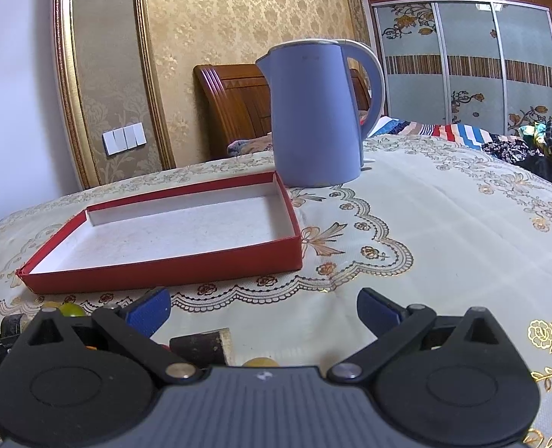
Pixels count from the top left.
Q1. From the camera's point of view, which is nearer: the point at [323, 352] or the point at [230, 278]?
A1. The point at [323, 352]

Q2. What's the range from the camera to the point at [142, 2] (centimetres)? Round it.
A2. 82 centimetres

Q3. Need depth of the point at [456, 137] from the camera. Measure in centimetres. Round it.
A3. 158 centimetres

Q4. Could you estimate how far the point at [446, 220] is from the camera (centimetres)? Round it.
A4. 29 centimetres

